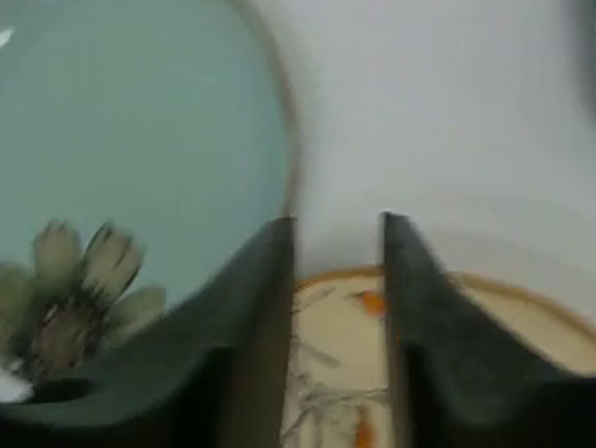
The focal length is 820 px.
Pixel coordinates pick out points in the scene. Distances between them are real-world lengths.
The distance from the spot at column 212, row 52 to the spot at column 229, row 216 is 69 millimeters.
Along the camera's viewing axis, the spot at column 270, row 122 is 330 millimeters out.
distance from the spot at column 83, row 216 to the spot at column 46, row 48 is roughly 81 millimeters
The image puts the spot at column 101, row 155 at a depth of 364 millimeters.
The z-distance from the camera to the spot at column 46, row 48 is 377 millimeters.
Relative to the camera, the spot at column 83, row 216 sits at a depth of 367 millimeters.
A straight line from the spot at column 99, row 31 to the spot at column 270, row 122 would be 96 millimeters long.
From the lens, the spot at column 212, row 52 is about 340 millimeters away.
